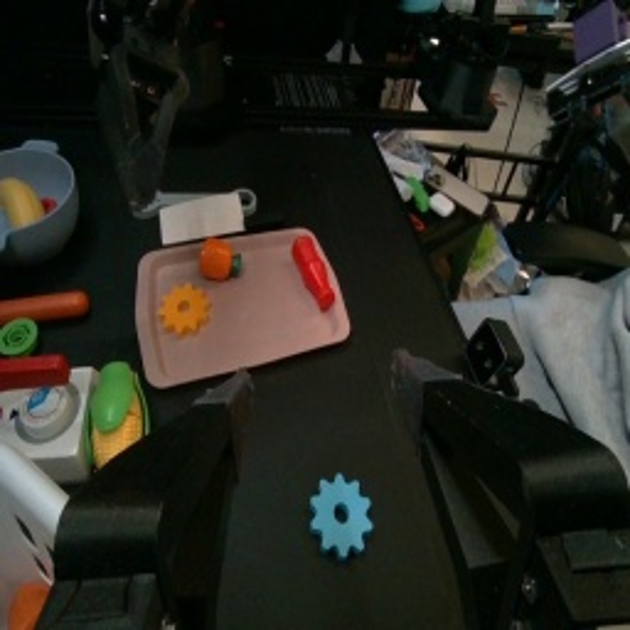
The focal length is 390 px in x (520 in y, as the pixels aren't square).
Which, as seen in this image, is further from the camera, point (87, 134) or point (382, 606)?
point (87, 134)

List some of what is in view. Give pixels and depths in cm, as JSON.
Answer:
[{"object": "orange ball", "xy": [220, 257], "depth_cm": 45.2}, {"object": "pink tray", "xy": [271, 333], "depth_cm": 43.4}, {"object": "yellow gear", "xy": [183, 308], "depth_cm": 43.7}, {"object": "blue gear", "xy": [343, 513], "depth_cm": 33.4}]

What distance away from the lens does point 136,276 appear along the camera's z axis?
0.456 metres

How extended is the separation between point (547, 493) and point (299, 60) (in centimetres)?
90.1

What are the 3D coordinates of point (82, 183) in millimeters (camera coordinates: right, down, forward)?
(-324, -140, 530)

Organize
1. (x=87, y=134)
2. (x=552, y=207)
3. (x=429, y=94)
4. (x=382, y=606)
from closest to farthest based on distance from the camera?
1. (x=382, y=606)
2. (x=87, y=134)
3. (x=429, y=94)
4. (x=552, y=207)

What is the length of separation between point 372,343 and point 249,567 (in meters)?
0.224

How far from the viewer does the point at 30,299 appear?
398 millimetres

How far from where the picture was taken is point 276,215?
0.538 m

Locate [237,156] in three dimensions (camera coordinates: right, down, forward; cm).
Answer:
(-12.5, -19.3, 61.3)

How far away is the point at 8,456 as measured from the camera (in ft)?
0.709

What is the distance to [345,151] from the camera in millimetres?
663

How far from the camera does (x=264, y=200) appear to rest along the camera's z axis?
22.21 inches

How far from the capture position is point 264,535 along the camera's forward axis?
1.050ft

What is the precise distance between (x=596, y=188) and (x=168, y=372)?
182.5cm

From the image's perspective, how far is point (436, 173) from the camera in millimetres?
1044

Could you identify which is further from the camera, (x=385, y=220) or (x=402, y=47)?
(x=402, y=47)

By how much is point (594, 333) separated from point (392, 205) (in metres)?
0.364
